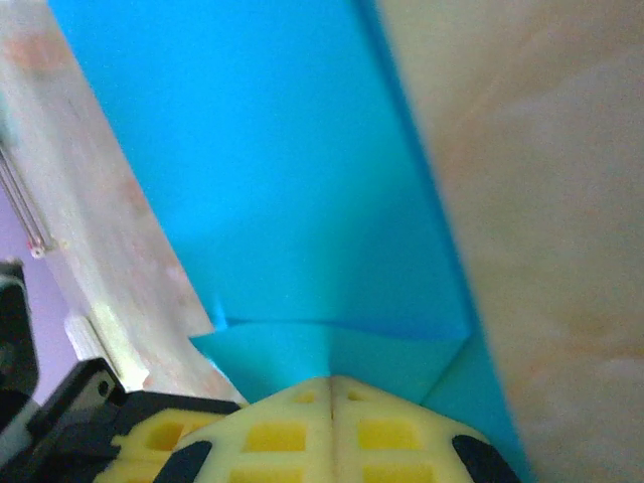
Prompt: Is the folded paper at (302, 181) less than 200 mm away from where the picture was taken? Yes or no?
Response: Yes

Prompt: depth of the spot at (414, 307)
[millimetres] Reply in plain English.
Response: The camera is 66 mm from the spot at (414, 307).

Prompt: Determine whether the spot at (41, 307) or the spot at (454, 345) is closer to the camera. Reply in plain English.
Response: Closer: the spot at (454, 345)

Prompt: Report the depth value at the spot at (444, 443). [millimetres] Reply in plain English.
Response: Looks like 62 mm.

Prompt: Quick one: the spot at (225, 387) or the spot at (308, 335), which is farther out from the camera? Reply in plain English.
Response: The spot at (225, 387).

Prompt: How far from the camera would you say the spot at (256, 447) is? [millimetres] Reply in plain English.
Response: About 71 mm.

